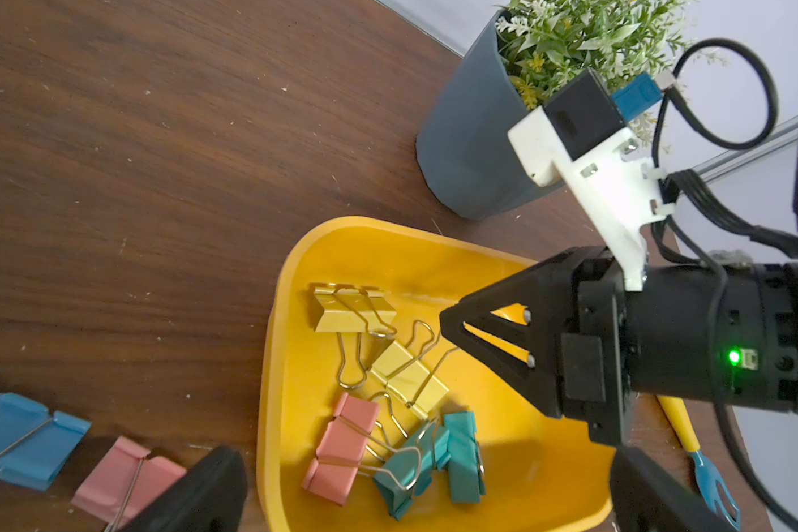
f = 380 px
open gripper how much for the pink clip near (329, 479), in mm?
Close to 25 mm.
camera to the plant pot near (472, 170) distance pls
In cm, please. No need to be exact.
Approximately 30 cm.
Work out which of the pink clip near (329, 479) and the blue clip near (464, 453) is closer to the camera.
That would be the pink clip.
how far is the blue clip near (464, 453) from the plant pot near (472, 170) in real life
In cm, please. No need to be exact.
Approximately 19 cm.
